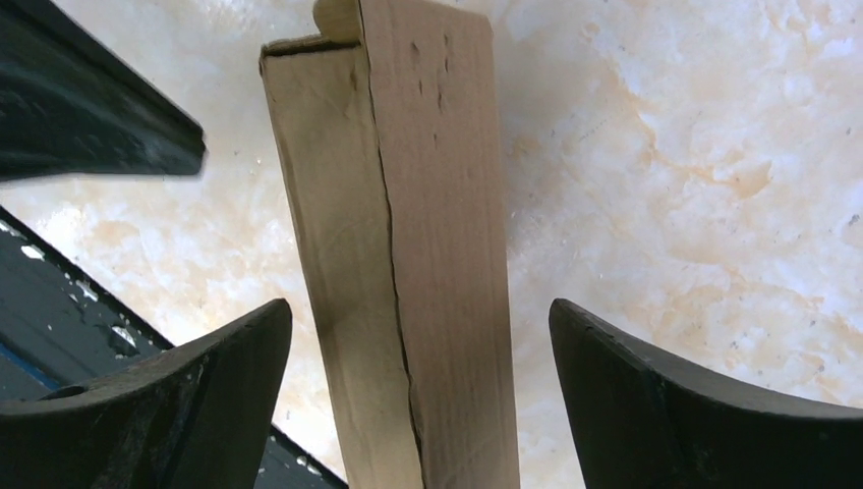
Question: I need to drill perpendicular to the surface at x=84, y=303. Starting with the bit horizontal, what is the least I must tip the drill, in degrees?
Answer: 90

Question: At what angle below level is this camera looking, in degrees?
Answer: 74

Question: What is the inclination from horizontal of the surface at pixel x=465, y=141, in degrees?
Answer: 55

